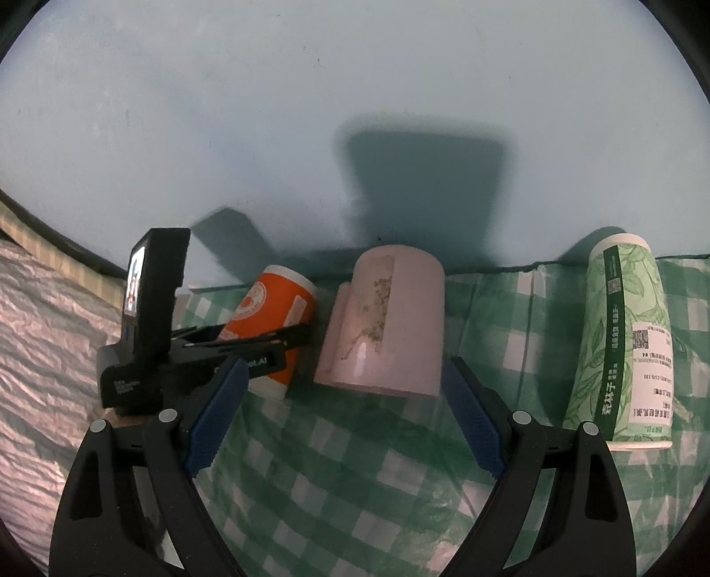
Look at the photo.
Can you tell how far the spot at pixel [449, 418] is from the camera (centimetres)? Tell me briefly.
17.4 cm, roughly.
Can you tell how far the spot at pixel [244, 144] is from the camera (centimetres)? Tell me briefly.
14.1 cm, roughly.
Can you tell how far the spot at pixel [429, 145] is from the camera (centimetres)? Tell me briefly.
12.2 cm, roughly.
